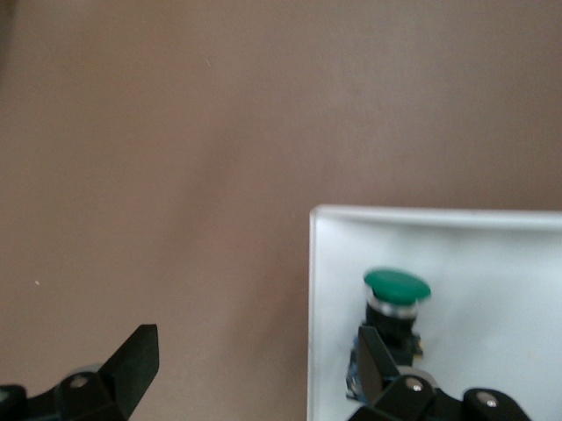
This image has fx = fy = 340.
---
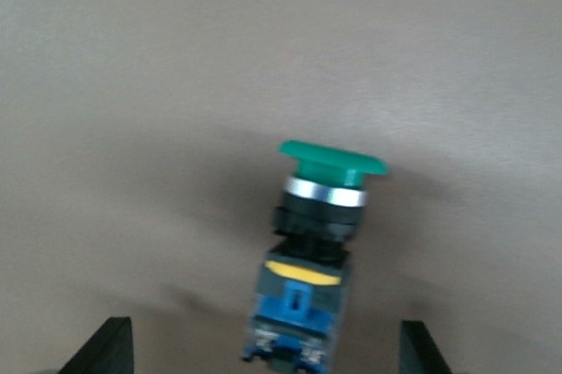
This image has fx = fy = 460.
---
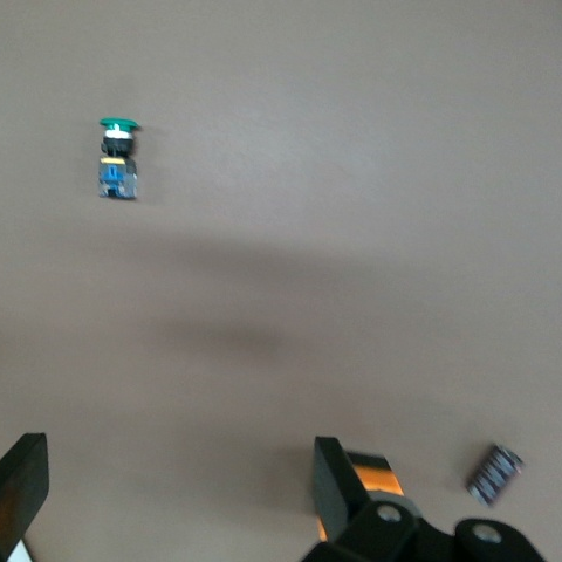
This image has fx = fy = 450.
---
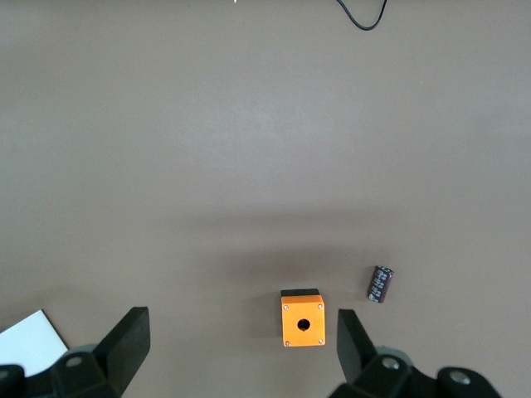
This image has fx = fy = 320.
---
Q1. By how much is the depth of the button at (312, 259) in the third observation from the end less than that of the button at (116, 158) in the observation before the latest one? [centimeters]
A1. 30.6cm

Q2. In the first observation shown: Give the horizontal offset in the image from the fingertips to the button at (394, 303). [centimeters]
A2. 7.9cm to the right

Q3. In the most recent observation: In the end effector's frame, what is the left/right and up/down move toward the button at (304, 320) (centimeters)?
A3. 7.9cm to the right; 19.7cm down

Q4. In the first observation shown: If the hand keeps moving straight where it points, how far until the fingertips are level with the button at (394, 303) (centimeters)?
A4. around 4.1cm

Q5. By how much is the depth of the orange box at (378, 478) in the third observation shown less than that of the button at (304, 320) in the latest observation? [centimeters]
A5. 8.1cm

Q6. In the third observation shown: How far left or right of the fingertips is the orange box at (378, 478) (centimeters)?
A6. 18.9cm to the right

